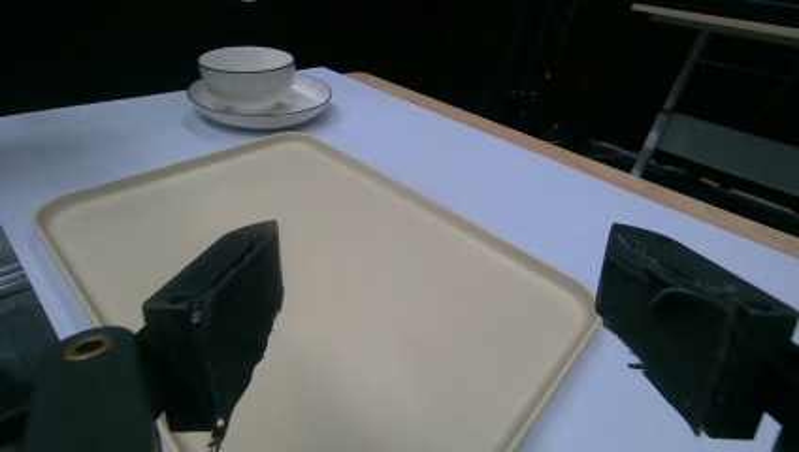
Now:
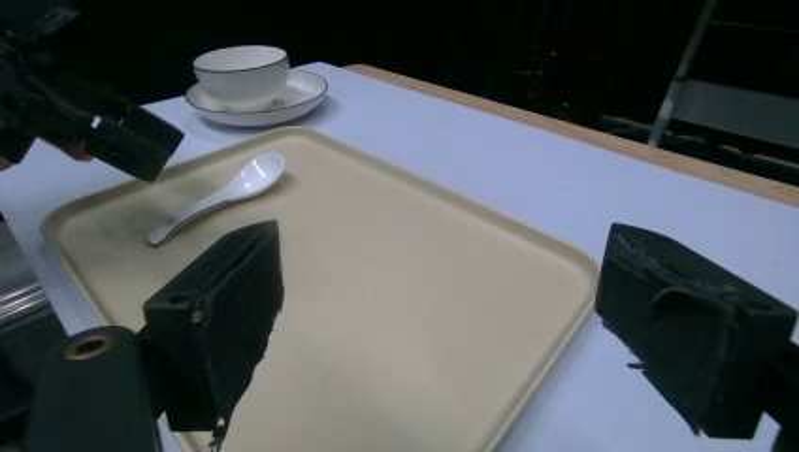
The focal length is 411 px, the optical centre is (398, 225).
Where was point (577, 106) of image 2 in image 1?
[567, 129]
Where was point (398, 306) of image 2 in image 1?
[398, 324]
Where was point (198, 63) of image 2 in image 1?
[203, 60]
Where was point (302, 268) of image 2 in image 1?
[302, 279]
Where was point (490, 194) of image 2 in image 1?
[490, 217]
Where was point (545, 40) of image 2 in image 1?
[541, 62]
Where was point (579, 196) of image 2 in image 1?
[575, 225]
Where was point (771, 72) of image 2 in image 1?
[751, 113]
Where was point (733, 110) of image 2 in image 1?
[715, 146]
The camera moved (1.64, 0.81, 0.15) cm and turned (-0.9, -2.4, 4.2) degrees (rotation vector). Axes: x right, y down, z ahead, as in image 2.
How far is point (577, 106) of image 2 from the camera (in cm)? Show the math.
In image 1: (567, 129)
Lens distortion: small
Corrected for the turn = (567, 129) rotated by (0.9, 2.4, -4.2) degrees = (580, 107)
Shift in x = 580 - 577 = 3 px, too small to triangulate
Depth ~ 193.6 cm
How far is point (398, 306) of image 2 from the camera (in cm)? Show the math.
In image 1: (398, 324)
Lens distortion: small
Corrected for the turn = (398, 324) rotated by (0.9, 2.4, -4.2) degrees = (422, 316)
Shift in x = 422 - 398 = 24 px
Pixels from centre = 422 - 398 = 24 px
Depth = (focal length * move right - pixels from centre * move ahead) / shift = (411 * 1.64 - 24 * 0.15) / 24 = (674.04 - 3.6) / 24 = 670.44 / 24 = 27.9 cm
